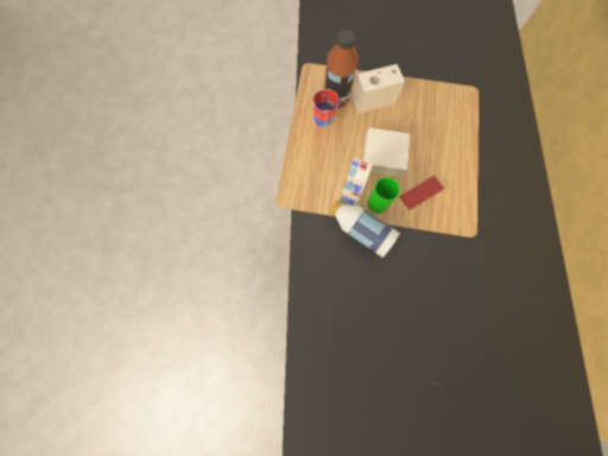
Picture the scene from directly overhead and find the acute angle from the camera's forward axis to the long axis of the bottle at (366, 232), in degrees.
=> 57°
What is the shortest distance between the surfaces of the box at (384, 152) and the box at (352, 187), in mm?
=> 46mm
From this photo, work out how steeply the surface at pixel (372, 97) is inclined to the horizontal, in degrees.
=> 90°
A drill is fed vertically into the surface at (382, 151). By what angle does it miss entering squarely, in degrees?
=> 0°
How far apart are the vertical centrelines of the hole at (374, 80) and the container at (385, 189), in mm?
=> 237mm
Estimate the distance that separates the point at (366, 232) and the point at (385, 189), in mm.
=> 104mm
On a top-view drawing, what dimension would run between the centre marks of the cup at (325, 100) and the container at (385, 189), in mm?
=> 223mm
